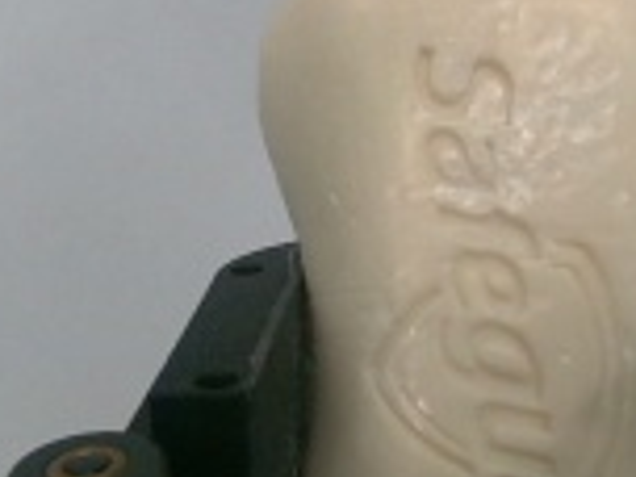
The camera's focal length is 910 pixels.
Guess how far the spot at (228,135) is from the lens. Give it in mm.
195 mm
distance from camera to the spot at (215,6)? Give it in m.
0.203 m
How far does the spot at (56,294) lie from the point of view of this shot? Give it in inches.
7.4 in
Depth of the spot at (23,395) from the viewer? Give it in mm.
183 mm
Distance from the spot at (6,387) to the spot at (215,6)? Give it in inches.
3.5 in
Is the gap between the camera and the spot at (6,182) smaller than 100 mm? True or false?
false
